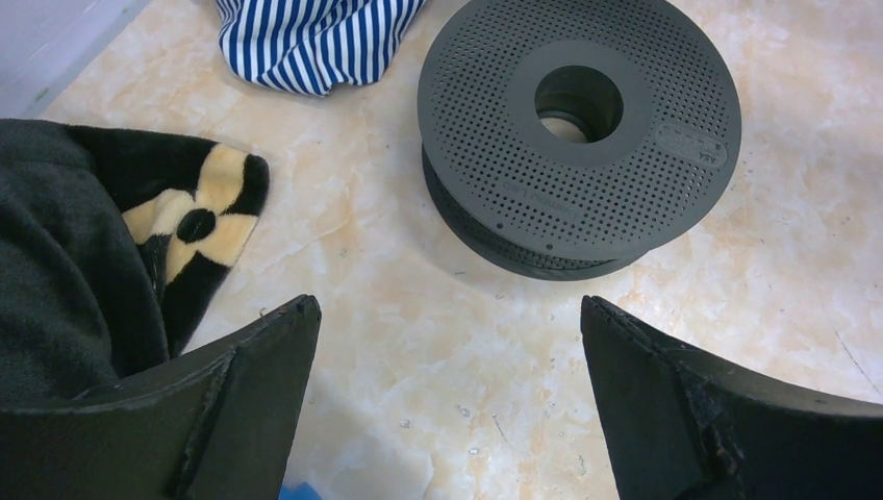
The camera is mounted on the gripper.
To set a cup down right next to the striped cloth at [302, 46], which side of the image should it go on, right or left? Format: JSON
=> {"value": "left"}
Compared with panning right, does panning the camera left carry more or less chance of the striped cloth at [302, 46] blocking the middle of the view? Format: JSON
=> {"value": "more"}
